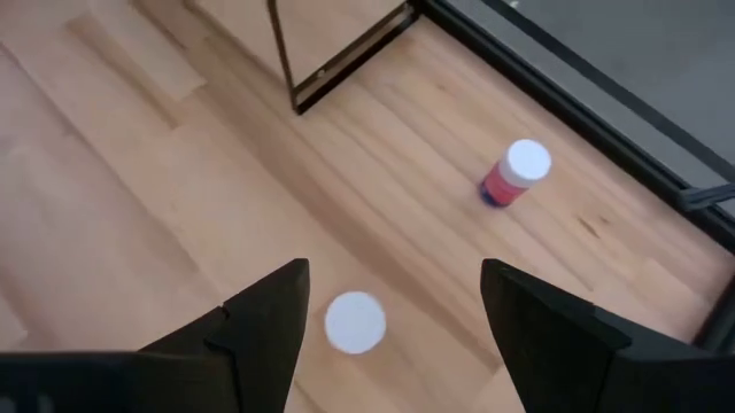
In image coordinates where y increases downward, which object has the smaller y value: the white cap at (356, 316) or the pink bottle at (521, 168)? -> The pink bottle
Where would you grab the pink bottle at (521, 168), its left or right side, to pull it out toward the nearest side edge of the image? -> Right
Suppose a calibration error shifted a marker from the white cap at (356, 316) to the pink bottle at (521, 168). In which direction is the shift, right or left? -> Right
